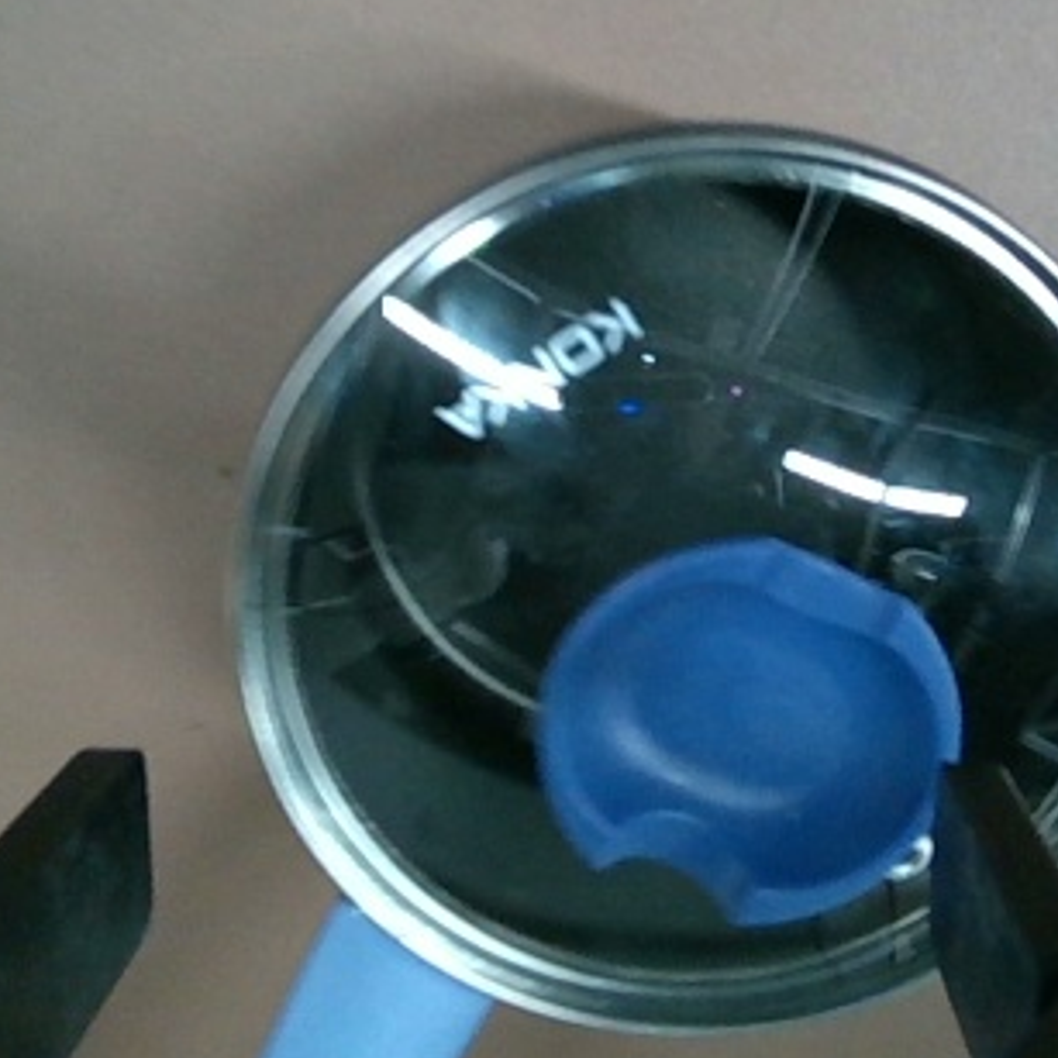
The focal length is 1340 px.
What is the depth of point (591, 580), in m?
0.26
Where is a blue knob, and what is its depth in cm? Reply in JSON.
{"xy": [756, 728], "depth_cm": 19.9}
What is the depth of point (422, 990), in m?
0.26
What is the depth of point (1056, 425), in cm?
25.2
